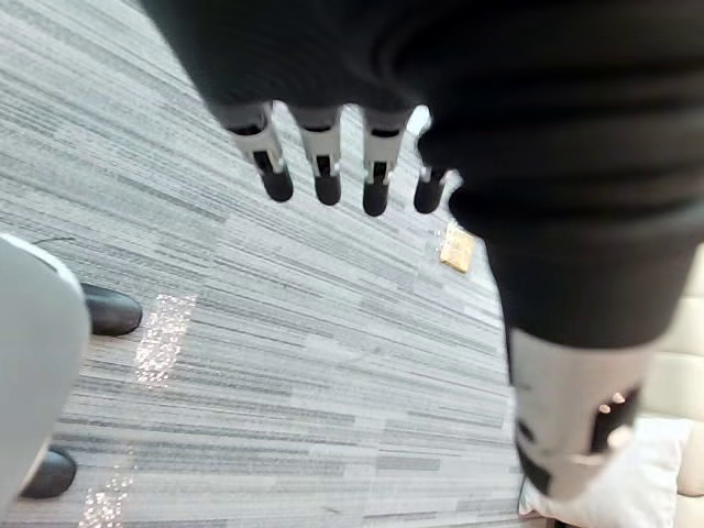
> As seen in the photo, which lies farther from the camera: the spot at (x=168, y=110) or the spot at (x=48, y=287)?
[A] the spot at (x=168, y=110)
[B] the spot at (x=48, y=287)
A
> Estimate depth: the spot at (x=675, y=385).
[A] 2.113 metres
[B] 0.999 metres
B
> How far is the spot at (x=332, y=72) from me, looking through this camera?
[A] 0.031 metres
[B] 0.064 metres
B
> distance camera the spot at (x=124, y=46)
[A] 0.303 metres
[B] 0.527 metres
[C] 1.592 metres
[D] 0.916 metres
B
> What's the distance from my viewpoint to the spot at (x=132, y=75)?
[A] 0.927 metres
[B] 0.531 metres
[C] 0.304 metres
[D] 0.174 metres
B
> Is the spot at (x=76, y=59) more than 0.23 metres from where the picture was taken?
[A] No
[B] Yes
B
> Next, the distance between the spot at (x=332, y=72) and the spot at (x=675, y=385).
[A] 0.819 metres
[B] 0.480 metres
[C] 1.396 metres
C
